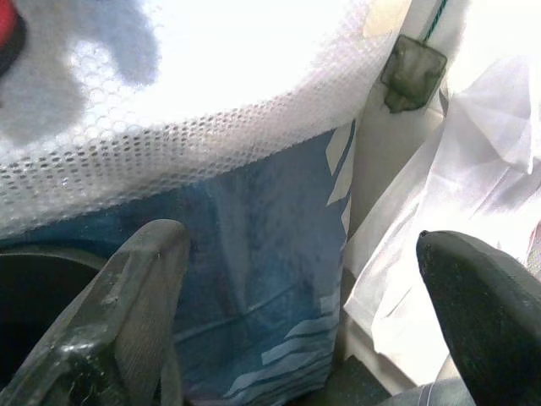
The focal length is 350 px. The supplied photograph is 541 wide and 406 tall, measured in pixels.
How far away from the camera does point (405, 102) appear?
510mm

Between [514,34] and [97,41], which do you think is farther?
[514,34]

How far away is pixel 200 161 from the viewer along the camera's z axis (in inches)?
11.12

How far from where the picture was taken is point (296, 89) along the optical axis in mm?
300

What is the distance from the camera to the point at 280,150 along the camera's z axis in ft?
1.156

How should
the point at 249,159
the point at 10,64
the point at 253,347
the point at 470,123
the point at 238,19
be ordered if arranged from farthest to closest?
the point at 253,347 → the point at 470,123 → the point at 249,159 → the point at 238,19 → the point at 10,64

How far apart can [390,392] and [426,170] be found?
56.7 centimetres

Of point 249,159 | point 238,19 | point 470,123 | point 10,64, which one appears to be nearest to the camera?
point 10,64

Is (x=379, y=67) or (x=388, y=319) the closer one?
(x=379, y=67)

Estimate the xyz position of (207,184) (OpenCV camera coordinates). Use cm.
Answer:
(-5.9, -1.6, 30.7)

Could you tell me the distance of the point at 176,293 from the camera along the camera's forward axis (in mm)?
90

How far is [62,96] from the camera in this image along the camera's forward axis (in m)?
0.189

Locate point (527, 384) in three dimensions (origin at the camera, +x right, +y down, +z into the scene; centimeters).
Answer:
(4.5, 3.2, 6.1)

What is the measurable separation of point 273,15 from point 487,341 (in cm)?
23.2

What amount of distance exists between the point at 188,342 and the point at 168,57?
0.314m

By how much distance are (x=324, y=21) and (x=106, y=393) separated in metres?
0.286

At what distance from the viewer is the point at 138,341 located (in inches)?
2.50

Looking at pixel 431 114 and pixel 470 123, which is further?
pixel 431 114

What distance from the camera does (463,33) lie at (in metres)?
0.422

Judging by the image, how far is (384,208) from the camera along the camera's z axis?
0.568m

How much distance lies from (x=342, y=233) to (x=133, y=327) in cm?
47.9

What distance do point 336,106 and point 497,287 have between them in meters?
0.327

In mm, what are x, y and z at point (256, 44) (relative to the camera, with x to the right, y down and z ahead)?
(-12, -111, 240)
